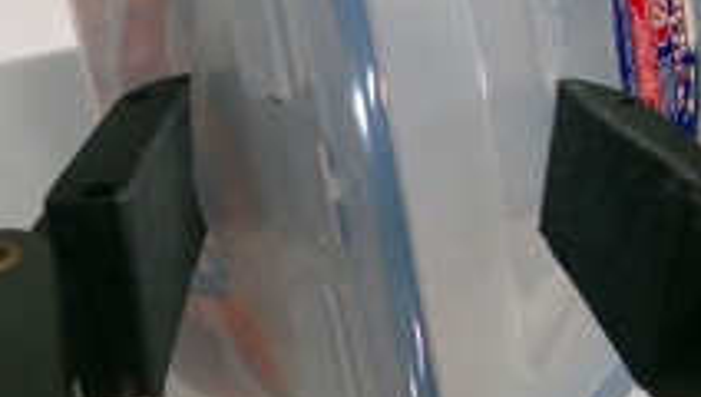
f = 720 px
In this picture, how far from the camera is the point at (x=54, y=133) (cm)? 15.1 cm
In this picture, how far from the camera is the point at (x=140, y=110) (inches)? 3.8 in
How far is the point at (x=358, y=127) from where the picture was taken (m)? 0.090 m
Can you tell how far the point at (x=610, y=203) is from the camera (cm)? 9.4 cm
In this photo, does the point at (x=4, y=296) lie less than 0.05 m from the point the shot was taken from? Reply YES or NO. NO
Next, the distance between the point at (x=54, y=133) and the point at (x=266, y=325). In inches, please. 2.7 in
